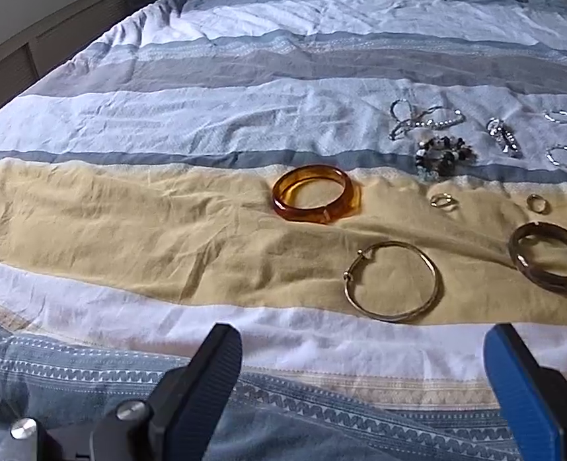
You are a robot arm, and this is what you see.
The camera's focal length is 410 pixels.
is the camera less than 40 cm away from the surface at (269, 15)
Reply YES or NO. NO
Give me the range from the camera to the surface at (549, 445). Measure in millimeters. 59 mm
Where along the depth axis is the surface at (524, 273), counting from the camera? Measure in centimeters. 26.5 cm
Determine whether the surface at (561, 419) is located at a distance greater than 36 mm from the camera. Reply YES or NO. YES
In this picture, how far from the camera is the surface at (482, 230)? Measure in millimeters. 310 mm
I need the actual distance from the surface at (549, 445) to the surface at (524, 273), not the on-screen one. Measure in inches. 9.6 in
